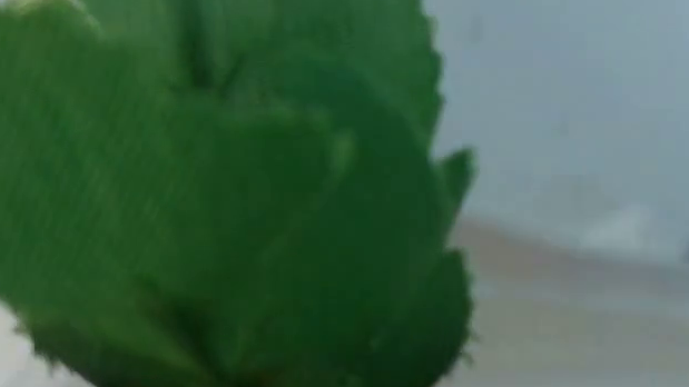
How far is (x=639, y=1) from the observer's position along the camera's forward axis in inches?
9.78

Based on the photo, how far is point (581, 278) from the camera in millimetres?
239

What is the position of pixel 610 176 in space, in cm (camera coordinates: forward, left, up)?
(24.3, -6.3, 0.4)

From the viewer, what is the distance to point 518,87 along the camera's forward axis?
24.8 cm

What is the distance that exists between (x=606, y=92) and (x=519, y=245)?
0.04 meters

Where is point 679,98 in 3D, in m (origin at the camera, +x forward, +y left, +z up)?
(0.244, -0.079, 0.022)

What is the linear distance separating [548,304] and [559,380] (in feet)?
0.06

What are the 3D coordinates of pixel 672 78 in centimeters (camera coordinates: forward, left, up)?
(24.5, -7.7, 2.7)

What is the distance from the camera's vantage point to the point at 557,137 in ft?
0.80

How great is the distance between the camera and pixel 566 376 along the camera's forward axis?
23.6 cm

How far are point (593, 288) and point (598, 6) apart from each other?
0.07 m

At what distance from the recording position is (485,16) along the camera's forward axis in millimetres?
251

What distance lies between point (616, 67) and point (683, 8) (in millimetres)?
21

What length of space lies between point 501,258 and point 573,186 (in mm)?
24

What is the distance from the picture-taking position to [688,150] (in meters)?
0.24

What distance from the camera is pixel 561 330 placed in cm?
23.8

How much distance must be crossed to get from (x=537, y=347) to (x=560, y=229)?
2.8cm

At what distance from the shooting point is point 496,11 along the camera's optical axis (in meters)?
0.25
